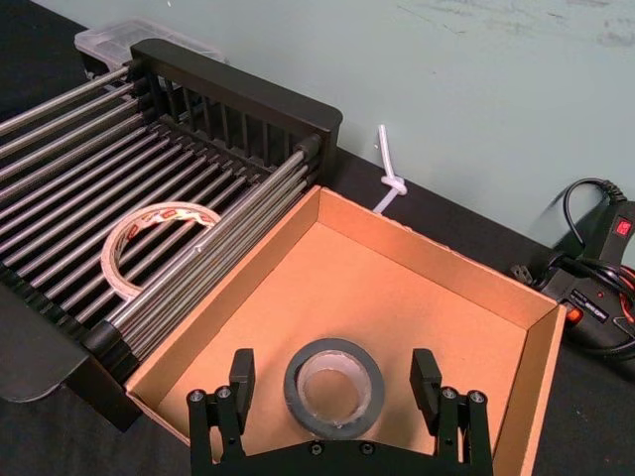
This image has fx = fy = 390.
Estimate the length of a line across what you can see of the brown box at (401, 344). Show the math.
Actual size ≈ 21.5 cm
Edge pixels: (200, 304), (552, 374)
Apparent size = √((552 − 200)² + (374 − 304)²) = 359 px
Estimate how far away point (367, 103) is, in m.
0.376
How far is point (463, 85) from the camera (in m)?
0.313
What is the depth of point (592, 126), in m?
0.279
